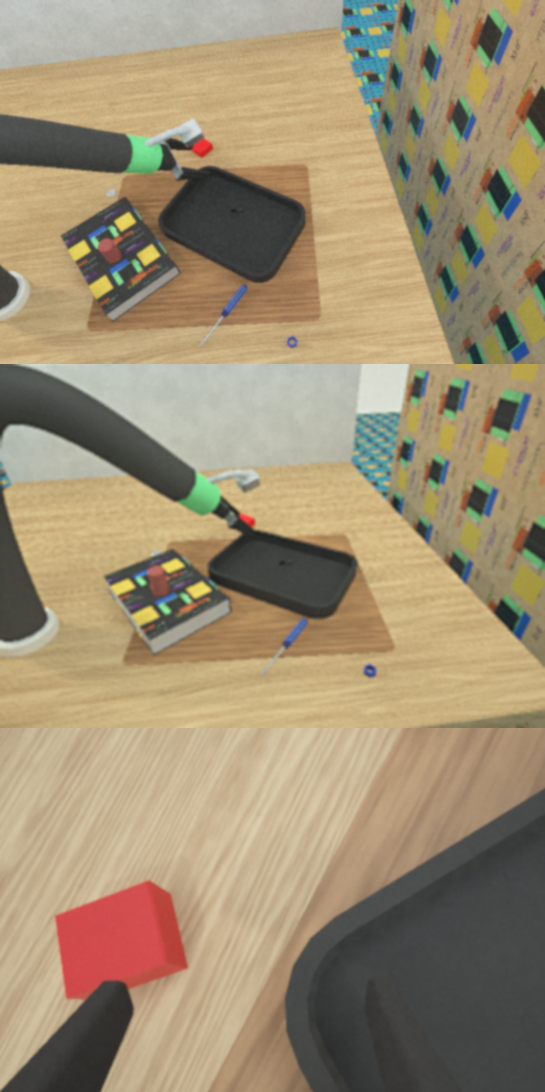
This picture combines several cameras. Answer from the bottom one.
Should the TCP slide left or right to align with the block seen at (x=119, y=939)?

left

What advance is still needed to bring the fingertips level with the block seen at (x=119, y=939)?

around 1.5 inches

